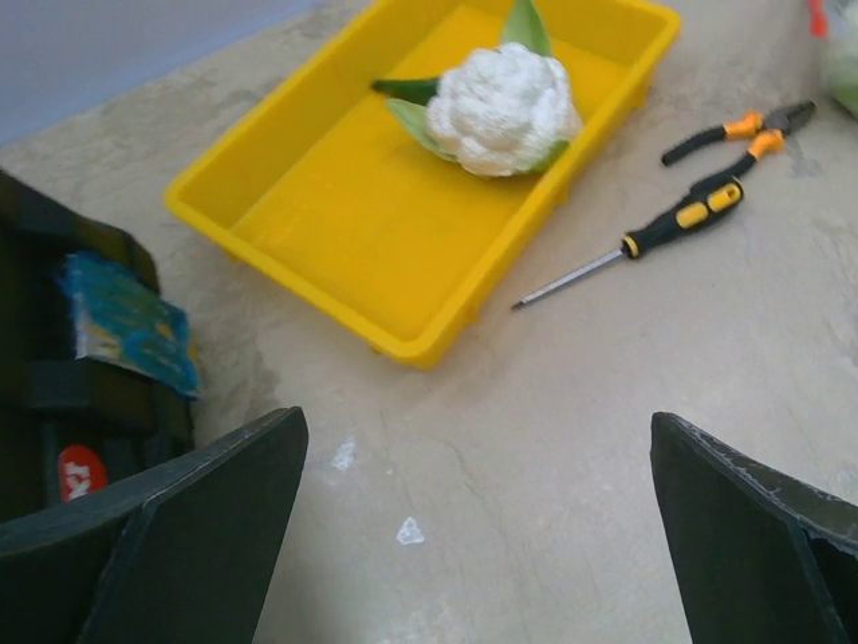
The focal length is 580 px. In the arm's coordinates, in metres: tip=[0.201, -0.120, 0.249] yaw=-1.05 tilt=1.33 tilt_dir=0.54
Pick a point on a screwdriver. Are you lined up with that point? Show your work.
Screwdriver: pixel (700, 208)
Where the gripper would land if lowered vertically: (521, 546)
Error right in the picture ≈ 0.137 m
Error up in the picture ≈ 0.231 m
Picture right, in the arm's axes = (cos(yaw), sin(yaw)) = (cos(-1.05), sin(-1.05)) = (0.498, -0.867)
Picture up, in the arm's axes = (-sin(yaw), cos(yaw)) = (0.867, 0.498)
Move = error right * picture right + error up * picture up = 0.137 * (0.498, -0.867) + 0.231 * (0.867, 0.498) = (0.269, -0.004) m
Target = tip + move = (0.201, -0.120) + (0.269, -0.004) = (0.470, -0.124) m
Distance to move = sqrt(0.269^2 + (-0.004)^2) = 0.269 m
Lined up (within 0.02 m)? 0.269 >= 0.02, so no
